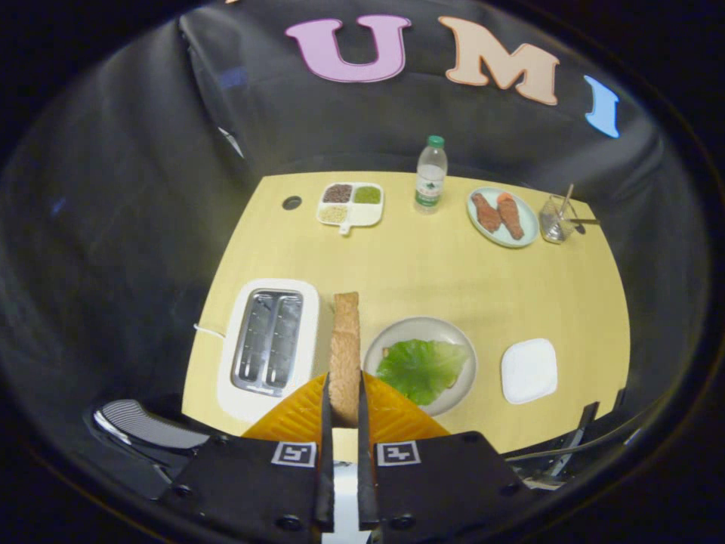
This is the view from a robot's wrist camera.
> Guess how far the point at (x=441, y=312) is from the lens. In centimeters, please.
44.9 centimeters.
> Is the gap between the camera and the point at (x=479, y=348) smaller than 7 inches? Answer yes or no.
No.
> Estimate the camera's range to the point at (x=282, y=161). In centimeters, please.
78.2 centimeters.
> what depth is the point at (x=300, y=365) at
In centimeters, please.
25.6 centimeters.
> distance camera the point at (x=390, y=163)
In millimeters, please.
779 millimeters.
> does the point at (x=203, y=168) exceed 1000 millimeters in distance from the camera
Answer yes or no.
No.
